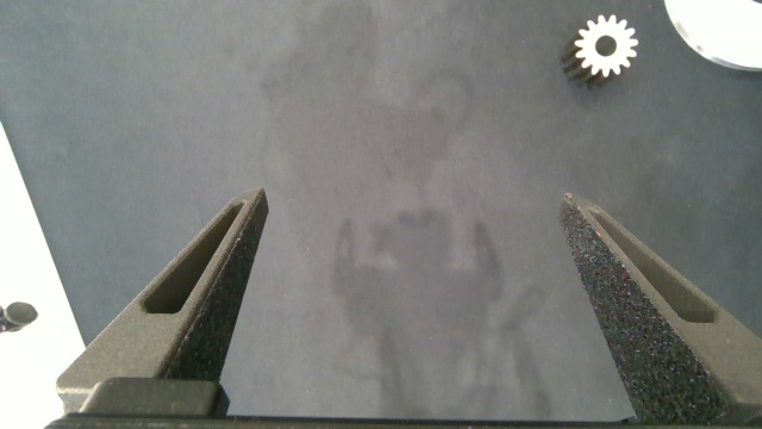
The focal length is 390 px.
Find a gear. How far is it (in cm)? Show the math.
Position in the image: (599, 53)
Endpoints: (578, 32), (620, 69)
Size in the image = √((620 - 578)² + (69 - 32)²) = 56 px
Actual size ≈ 3.9 cm
Distance from the camera = focal length · actual size / size in the image = 390 · 3.9 / 56 = 27.2 cm
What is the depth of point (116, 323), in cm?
7.3
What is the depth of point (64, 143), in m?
0.322
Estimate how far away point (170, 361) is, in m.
0.068
